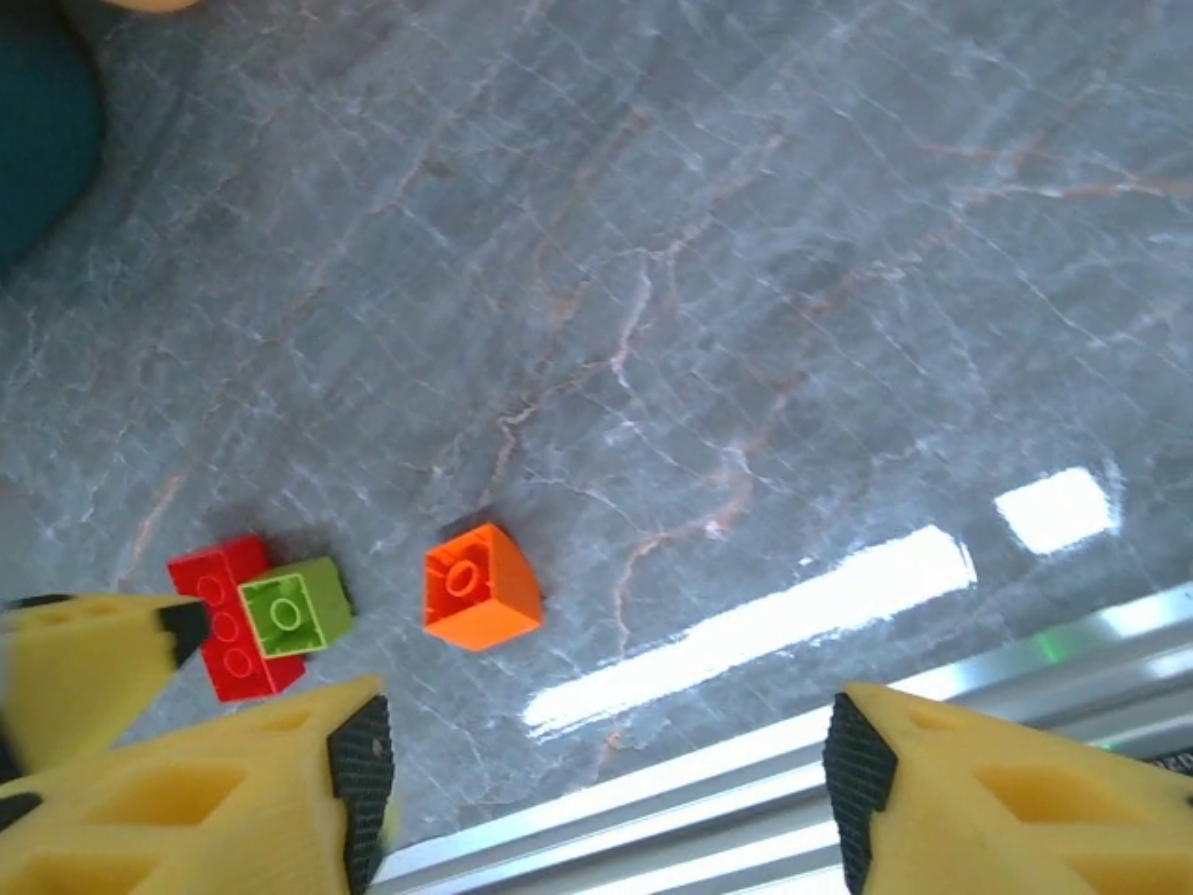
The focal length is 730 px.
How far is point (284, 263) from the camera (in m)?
0.276
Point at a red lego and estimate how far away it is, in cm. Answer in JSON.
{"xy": [209, 573], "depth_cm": 29.0}
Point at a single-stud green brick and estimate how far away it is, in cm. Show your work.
Location: (301, 614)
Endpoints: (251, 625), (343, 593)
Apparent size = √((343 - 251)² + (625 - 593)²) = 97 px
Real size ≈ 3.8 cm
Distance from the camera = focal length · real size / apparent size = 730 · 3.8 / 97 = 28.6 cm
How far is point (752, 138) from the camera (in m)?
0.223
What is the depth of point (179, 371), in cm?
30.0
